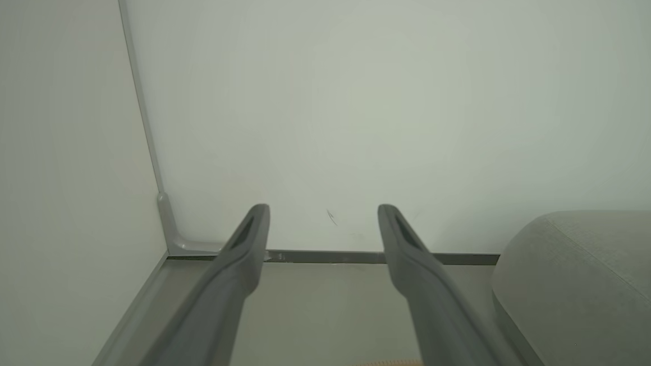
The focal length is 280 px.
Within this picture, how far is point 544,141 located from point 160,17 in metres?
1.11

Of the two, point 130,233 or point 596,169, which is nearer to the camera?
point 130,233

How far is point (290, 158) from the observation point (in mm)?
829

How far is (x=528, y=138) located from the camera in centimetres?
78.7

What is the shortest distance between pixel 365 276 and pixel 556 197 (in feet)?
2.26

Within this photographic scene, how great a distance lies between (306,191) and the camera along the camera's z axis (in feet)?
2.87

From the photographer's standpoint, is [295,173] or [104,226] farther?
[295,173]

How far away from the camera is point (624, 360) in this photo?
37.2 centimetres

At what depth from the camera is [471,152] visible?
80.9 centimetres

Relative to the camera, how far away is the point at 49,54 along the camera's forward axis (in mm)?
464

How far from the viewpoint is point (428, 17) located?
0.67m

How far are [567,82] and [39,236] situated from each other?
1.23 metres

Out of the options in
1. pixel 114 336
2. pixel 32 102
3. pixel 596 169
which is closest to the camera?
pixel 32 102

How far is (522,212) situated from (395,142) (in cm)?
51.9

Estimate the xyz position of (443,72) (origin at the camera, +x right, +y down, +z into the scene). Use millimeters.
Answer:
(310, -292, 718)

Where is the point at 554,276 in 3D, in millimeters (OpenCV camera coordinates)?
(469, 191, 526)

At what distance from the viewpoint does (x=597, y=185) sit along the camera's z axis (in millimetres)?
848

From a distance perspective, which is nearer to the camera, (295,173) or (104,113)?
(104,113)

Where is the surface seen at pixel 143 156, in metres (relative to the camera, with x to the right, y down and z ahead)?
(-0.509, -0.074, 0.769)

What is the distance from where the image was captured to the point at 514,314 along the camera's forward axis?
2.022 feet

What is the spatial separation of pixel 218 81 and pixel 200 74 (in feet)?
0.16

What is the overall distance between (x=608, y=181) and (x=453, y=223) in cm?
51.7

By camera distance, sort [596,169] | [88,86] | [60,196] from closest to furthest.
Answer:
[60,196] → [88,86] → [596,169]
